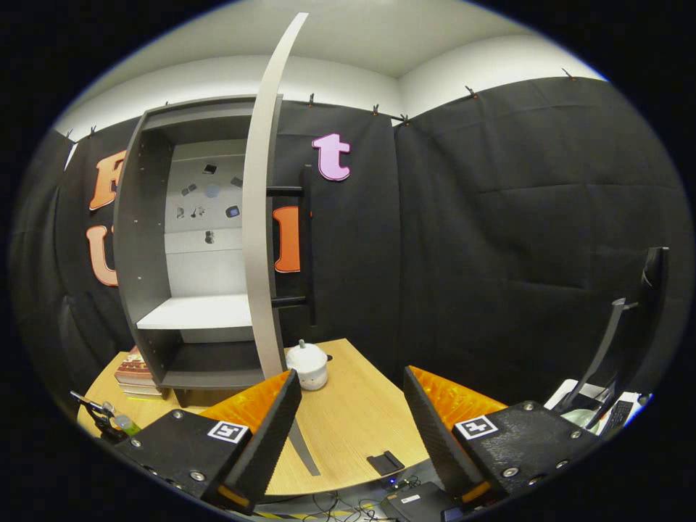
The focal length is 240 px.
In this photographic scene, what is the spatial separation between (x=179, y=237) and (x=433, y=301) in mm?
1035

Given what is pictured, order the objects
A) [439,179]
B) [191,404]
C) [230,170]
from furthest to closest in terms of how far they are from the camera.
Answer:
[439,179]
[230,170]
[191,404]

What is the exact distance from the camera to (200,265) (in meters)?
0.605

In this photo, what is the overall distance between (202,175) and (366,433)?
3.003 feet

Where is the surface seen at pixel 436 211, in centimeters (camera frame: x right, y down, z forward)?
(39.4, -25.2, 95.1)

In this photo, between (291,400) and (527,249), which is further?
(527,249)

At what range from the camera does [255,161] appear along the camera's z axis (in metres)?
0.117

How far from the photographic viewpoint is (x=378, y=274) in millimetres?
1029

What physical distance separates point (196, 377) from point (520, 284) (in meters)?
1.066

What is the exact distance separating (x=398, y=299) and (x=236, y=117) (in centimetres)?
104.6

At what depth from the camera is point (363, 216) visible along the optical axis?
97.8 cm

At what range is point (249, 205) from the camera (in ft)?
0.392

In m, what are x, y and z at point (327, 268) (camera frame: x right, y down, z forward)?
(-0.084, 0.035, 0.930)

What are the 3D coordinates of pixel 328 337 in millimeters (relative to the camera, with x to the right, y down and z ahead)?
(-85, 380, 959)

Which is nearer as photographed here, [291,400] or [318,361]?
[291,400]

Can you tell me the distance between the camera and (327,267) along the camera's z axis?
0.930 metres

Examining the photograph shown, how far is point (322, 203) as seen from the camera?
894 millimetres

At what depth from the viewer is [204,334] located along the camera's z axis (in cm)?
63.2

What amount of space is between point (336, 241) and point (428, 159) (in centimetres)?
63.0

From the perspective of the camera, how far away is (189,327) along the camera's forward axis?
37.6 cm

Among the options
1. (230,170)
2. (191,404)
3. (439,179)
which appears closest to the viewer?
(191,404)

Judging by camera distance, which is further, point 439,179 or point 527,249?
point 439,179

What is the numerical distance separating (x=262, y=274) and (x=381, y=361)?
1136mm
